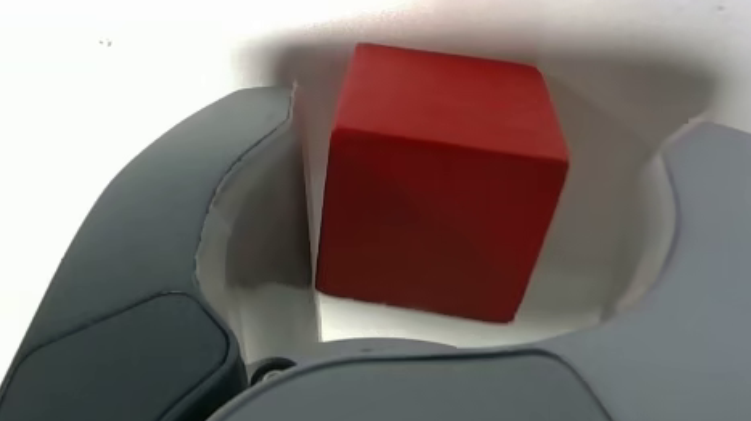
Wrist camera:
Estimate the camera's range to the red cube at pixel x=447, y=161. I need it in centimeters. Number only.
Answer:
10.5
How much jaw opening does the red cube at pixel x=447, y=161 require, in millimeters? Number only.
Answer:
39
